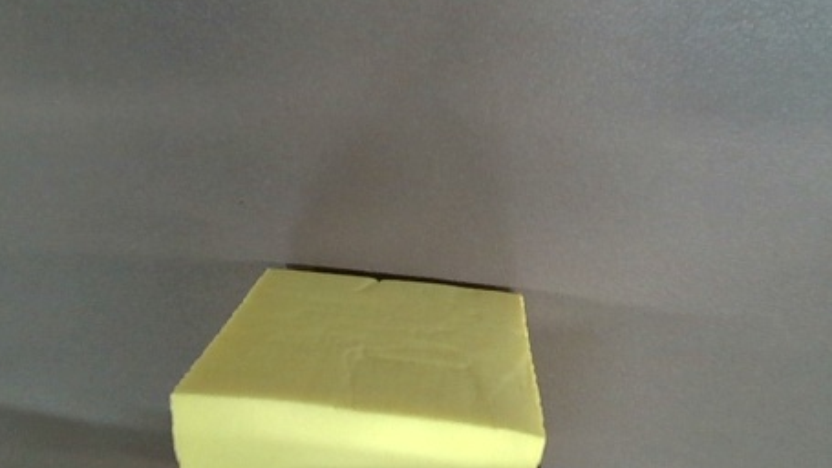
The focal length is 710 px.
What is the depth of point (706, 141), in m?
0.158
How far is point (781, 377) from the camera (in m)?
0.173
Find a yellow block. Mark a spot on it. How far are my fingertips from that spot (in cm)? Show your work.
Where the fingertips would meet: pixel (367, 456), depth ≈ 16.4 cm
Yellow block: pixel (359, 423), depth ≈ 11.1 cm
Ahead = object depth − fingertip depth = 11.1 − 16.4 = -5.3 cm
Right of the fingertips ≈ 0.2 cm
Down from the fingertips ≈ -2.4 cm
Distance = √(ahead² + right² + down²) = √((-5.3)² + 0.2² + (-2.4)²) = 5.8 cm
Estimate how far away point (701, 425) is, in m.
0.180
